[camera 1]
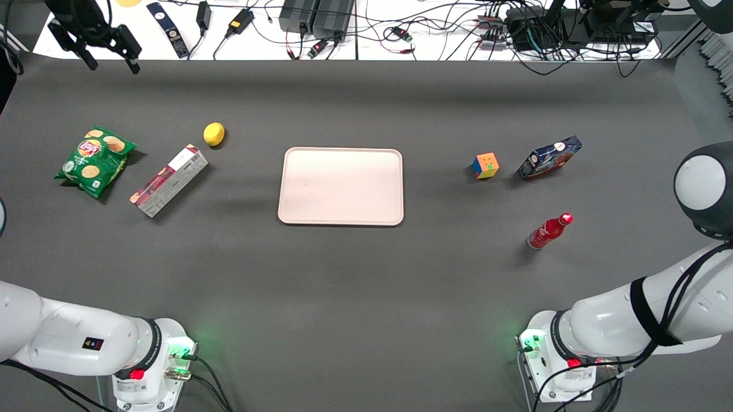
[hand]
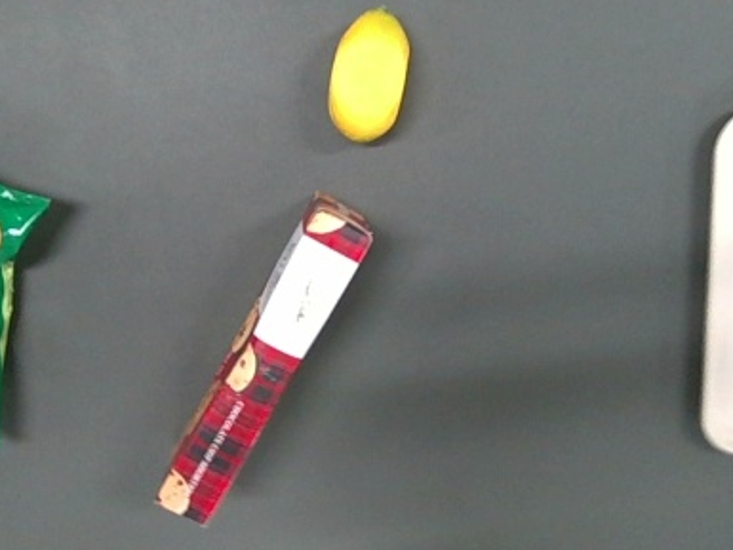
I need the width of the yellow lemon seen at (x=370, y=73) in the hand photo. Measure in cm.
4.7 centimeters
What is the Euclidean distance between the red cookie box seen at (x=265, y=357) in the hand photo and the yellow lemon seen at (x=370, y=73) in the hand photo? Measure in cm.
19.3 centimeters
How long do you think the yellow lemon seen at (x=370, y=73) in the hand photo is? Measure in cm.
8.6 centimeters
